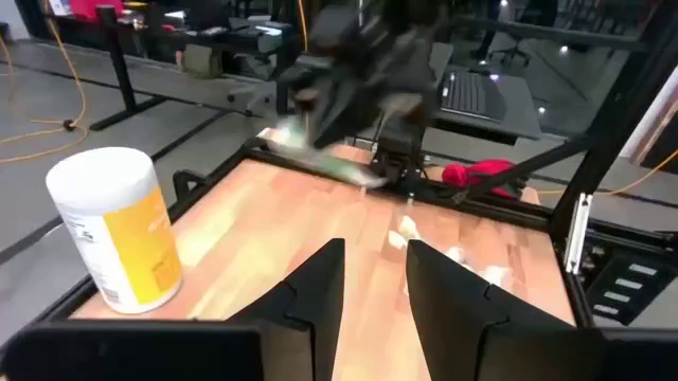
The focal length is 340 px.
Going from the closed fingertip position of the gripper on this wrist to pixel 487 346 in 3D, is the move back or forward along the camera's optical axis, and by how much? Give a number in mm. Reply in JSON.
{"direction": "back", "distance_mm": 52}

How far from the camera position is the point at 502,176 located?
2.263ft

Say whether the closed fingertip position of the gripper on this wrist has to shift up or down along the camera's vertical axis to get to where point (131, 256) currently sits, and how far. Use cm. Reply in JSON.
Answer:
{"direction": "down", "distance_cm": 5.9}

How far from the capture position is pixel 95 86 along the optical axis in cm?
332.8

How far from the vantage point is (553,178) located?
276.1cm

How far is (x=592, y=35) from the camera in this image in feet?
9.796

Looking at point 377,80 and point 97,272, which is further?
point 97,272

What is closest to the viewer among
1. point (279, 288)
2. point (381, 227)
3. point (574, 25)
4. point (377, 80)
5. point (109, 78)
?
point (279, 288)

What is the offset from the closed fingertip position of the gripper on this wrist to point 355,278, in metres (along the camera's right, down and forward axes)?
(0.012, 0.124, 0.468)

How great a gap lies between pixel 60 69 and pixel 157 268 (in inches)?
173.44

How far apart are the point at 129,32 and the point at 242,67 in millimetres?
1599

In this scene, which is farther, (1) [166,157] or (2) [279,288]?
(1) [166,157]

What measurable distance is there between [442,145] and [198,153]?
193.3 cm

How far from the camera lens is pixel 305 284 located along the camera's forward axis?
0.073m

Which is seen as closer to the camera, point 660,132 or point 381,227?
point 381,227

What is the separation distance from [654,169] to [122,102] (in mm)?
4677

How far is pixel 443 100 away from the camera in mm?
1082

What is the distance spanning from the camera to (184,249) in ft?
1.938

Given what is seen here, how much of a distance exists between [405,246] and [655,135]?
3.313m

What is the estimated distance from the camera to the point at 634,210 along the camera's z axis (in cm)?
242.0

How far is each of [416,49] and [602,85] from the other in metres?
3.648

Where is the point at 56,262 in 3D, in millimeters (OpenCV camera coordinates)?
(-1369, 331, 1625)

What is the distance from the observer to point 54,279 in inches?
60.98

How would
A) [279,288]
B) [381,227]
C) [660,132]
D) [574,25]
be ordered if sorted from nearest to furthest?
[279,288]
[381,227]
[660,132]
[574,25]

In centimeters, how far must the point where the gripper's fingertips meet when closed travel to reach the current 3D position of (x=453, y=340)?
4.3

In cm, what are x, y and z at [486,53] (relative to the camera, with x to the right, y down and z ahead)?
(142.6, -138.9, 336.0)

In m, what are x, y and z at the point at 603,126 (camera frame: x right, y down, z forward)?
(0.447, -0.116, 0.580)
